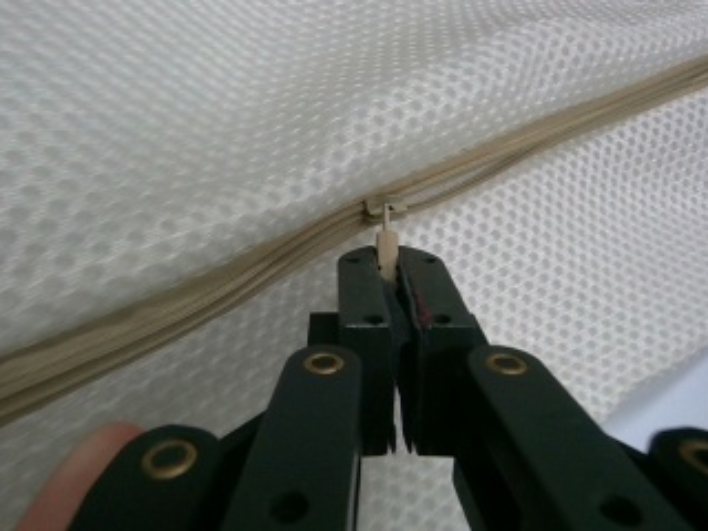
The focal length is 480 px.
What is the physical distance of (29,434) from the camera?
0.086 m

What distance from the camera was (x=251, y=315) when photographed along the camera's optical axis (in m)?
0.115

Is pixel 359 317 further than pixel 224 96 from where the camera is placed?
No

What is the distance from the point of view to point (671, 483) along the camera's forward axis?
54 millimetres

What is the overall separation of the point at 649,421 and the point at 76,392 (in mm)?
162

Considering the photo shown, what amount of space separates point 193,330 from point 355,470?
64mm

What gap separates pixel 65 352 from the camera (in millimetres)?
89

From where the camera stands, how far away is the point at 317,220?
12.7 cm

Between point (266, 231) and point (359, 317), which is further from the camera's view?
point (266, 231)

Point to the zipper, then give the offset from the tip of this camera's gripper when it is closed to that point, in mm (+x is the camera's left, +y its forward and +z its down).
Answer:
[144,326], offset (49, -15, 5)

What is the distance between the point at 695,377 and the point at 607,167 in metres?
0.082

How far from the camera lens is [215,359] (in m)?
0.108

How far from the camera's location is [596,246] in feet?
0.538

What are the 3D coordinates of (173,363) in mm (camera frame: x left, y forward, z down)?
(39, 102, 21)

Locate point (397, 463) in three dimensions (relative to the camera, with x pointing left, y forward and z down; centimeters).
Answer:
(-0.9, 9.7, 4.0)

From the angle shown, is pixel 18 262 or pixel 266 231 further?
pixel 266 231

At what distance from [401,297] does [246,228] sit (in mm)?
44

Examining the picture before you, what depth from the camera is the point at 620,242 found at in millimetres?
170
